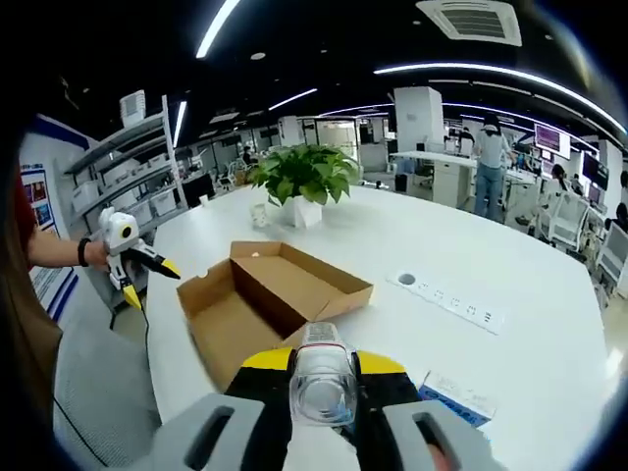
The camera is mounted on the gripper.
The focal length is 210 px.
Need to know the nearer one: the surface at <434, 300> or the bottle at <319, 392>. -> bottle at <319, 392>
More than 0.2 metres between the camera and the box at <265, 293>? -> Yes
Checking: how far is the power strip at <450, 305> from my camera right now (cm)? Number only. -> 36.2
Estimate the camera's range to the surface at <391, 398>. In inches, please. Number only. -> 2.4
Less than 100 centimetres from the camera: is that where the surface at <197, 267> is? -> Yes
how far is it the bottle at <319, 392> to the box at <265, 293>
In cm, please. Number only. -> 31.1
